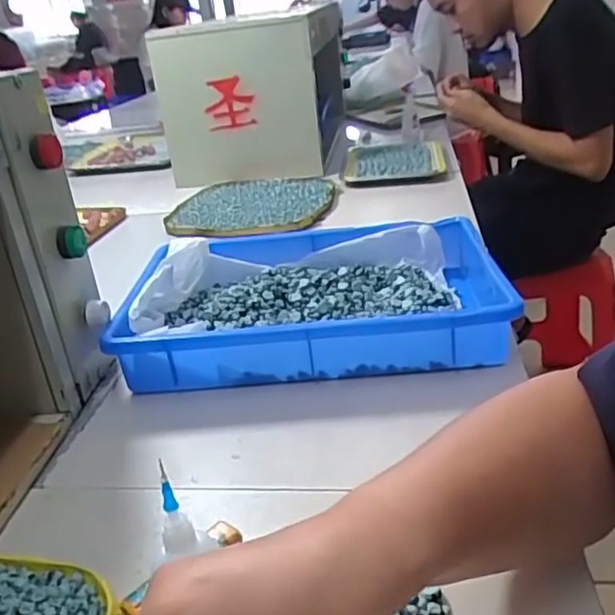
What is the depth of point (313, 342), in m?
0.606
